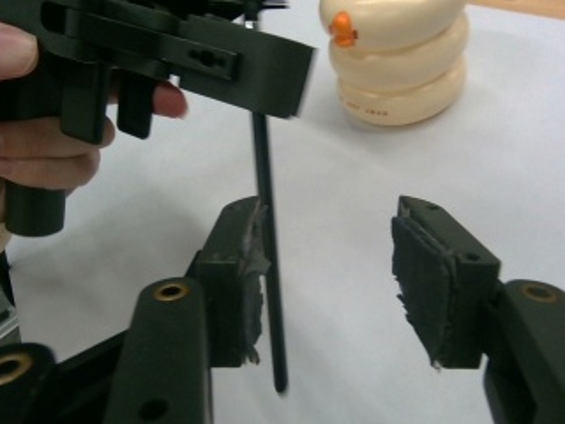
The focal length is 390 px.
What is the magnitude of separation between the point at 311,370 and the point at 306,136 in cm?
19.3

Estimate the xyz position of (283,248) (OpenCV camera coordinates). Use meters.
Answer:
(0.001, 0.025, 0.261)

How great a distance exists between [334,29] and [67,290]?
271 millimetres

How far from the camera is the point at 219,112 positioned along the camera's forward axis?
393mm

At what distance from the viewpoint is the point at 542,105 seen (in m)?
0.272

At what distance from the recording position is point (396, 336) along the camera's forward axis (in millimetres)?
202

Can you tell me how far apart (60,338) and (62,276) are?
2.28 inches

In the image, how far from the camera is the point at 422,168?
10.57 inches

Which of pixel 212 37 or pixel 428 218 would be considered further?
pixel 212 37

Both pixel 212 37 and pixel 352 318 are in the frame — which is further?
pixel 352 318

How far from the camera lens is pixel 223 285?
76 mm

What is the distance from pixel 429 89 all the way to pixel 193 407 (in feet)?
0.915

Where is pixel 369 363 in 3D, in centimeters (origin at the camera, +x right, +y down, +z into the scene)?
(4.6, 7.8, 19.8)

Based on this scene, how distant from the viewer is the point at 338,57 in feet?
0.911

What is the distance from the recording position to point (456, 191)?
248 millimetres

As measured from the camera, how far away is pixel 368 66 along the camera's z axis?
0.865 ft

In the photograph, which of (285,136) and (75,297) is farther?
(285,136)
